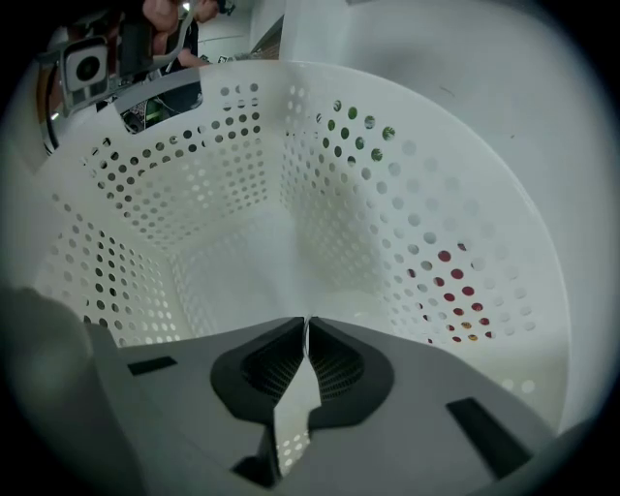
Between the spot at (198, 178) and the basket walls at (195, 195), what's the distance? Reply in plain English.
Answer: Estimated: 0.023 meters.
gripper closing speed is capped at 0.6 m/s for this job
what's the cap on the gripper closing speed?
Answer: the gripper closing speed is capped at 0.6 m/s.
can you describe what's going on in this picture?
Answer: a gripper camera is looking down into a white plastic basket with rows of round holes in its sides. the gripper's grey jaws fill the bottom of the view, and a hand and some device with a camera lens show up at the top left. bits of green and red can be seen through the holes on the right.
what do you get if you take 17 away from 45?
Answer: 45 minus 17 is 28.
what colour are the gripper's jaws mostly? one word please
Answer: grey
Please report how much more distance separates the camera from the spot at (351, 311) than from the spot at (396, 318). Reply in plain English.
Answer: Around 0.060 meters deeper.
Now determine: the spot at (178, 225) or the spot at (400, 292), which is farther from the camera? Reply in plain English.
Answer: The spot at (178, 225) is farther.
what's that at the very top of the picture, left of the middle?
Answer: those are a person's fingers.
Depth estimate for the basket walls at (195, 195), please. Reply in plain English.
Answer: Around 0.153 meters.
